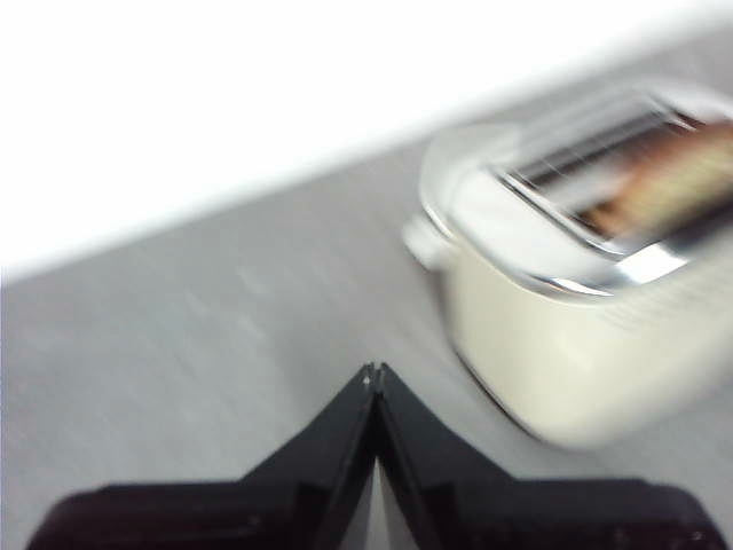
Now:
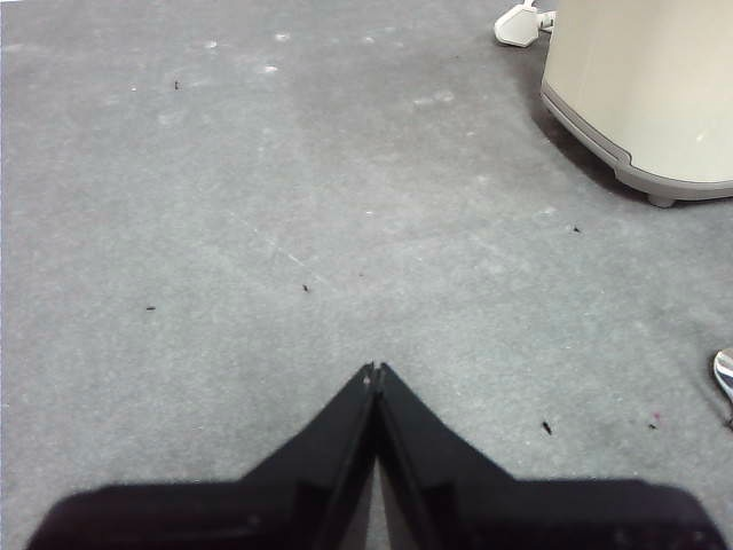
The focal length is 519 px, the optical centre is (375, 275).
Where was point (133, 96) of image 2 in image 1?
[149, 383]
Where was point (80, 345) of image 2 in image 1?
out of view
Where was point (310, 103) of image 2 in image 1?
[285, 362]
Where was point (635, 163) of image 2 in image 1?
[516, 415]
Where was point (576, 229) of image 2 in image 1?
hidden
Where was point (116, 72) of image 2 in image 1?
[127, 356]
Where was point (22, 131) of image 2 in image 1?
[75, 444]
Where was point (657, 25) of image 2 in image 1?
[505, 355]
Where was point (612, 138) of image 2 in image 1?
[498, 396]
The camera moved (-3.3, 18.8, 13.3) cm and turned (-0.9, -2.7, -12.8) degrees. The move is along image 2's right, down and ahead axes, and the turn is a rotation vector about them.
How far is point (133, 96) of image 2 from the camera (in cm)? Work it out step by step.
Same point in image 1: (149, 383)
Lens distortion: small
With the camera's turn undone = (149, 383) rotated by (0.9, 2.7, 12.8) degrees = (161, 324)
Disparity in y = 324 − 96 = 228 px
Pixels from centre = 324 − 275 = 49 px
Depth = (focal length × move down − pixels from centre × move ahead) / disparity = (519 × 18.8 − 49 × 13.3) / 228 = (9757.2 − 651.7) / 228 = 9105.5 / 228 = 39.9 cm
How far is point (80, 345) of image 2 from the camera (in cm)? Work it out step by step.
Same point in image 1: out of view, so can't triangulate
Estimated depth ≈ 23.0 cm
